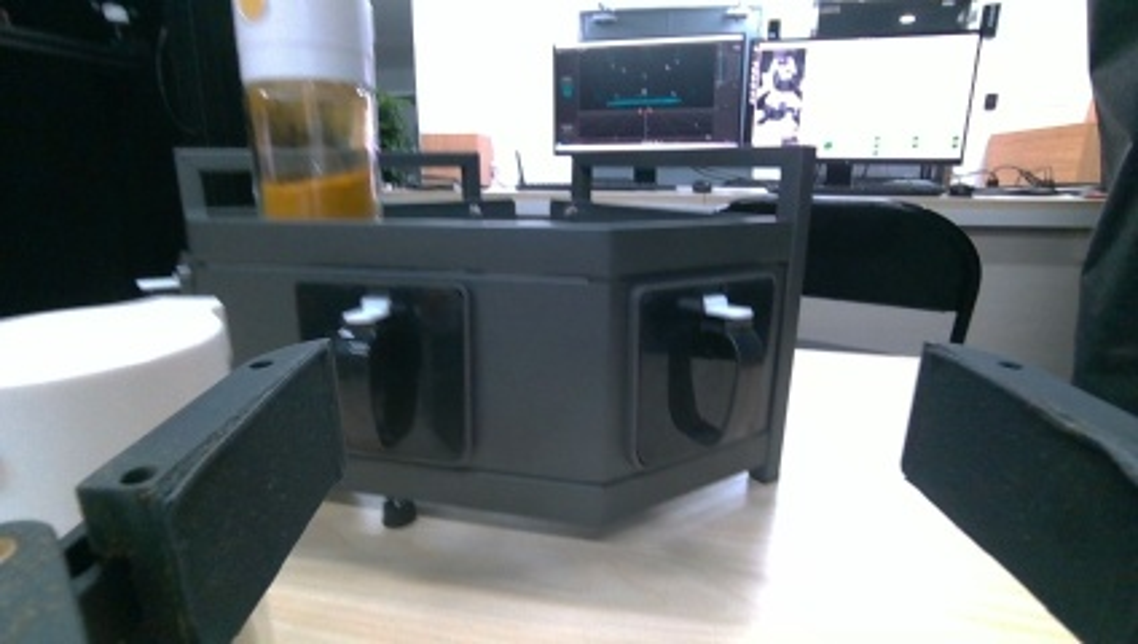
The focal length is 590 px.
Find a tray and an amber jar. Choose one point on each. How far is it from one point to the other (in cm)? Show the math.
Tray: at (538, 334), depth ≈ 21.6 cm
Amber jar: at (309, 114), depth ≈ 25.6 cm
Difference in the image plane ≈ 14.1 cm
Depth difference = 25.6 − 21.6 = 4.0 cm
Total distance = √(difference in the image plane² + depth difference²) = √(14.1² + 4.0²) = 14.7 cm
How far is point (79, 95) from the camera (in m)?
1.33
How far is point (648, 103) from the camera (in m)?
1.88
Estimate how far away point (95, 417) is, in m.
0.10
